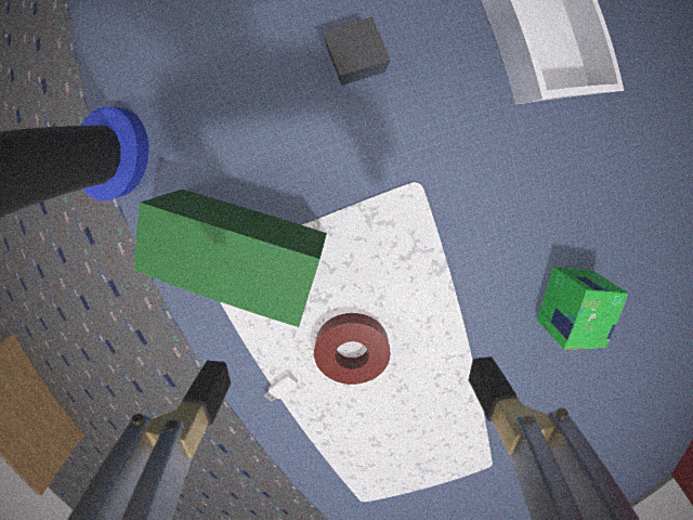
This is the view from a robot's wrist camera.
How far ahead along the tool axis is the cube located at x=356, y=50 from the TCP? Use a full sentence.

To be level with the cube located at x=356, y=50, the gripper must still advance 4.6 inches.

the point at x=409, y=434 relative to the jaws, all three axes please
Use a full sentence.

The three-part move needed to put the fingertips on the point at x=409, y=434 is 3.0 inches right, 8.9 inches down and 6.4 inches forward.

Q: in the gripper's frame, how should the end effector translate to align with the point at x=204, y=31? Use a full sentence.

Getting the TCP in line with the point at x=204, y=31 takes 4.9 inches left and 8.3 inches up.

